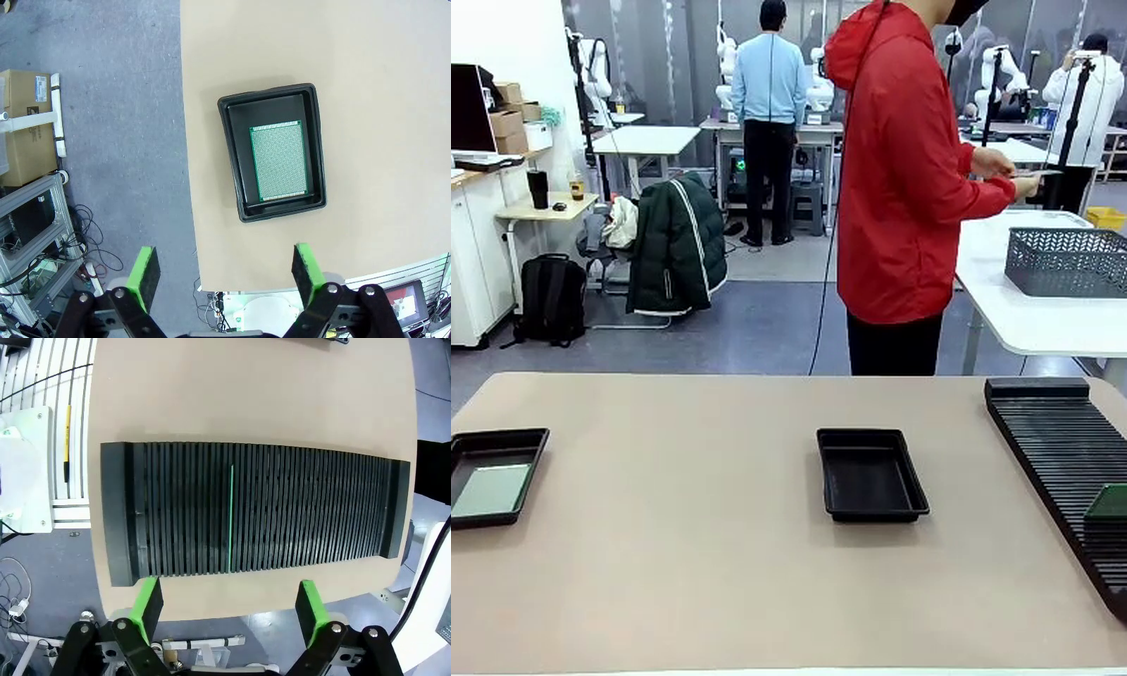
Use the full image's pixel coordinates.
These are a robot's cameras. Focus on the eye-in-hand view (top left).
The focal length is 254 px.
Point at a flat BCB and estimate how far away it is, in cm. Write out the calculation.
Location: (281, 160)
Edges: (254, 164), (304, 157)
Apparent size = √((304 - 254)² + (164 - 157)²) = 50 px
Real size ≈ 8.0 cm
Depth = focal length × real size / apparent size = 254 × 8.0 / 50 = 40.6 cm
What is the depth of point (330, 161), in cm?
38.7
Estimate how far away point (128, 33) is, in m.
1.120
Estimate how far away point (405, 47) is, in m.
0.326
